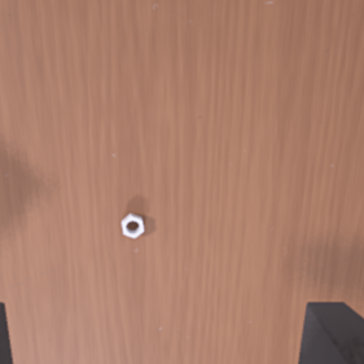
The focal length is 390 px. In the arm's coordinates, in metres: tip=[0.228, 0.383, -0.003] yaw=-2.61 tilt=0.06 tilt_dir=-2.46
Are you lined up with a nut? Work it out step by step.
Nut: pixel (132, 232)
Spot straight below the gripper: (144, 225)
Gap right in the image ~ -0.005 m
Gap up in the image ~ -0.003 m
Image right, in the arm's axes = (cos(yaw), sin(yaw)) = (cos(-2.61), sin(-2.61)) = (-0.862, -0.507)
Image up, in the arm's axes = (-sin(yaw), cos(yaw)) = (0.507, -0.862)
Move = gap right * image right + gap up * image up = -0.005 * (-0.862, -0.507) + (-0.003) * (0.507, -0.862) = (0.003, 0.005) m
Goal = tip + move = (0.228, 0.383) + (0.003, 0.005) = (0.231, 0.388) m
Distance to move = sqrt(0.003**2 + 0.005**2) = 0.006 m
Lined up (within 0.02 m)? 0.006 < 0.02, so yes
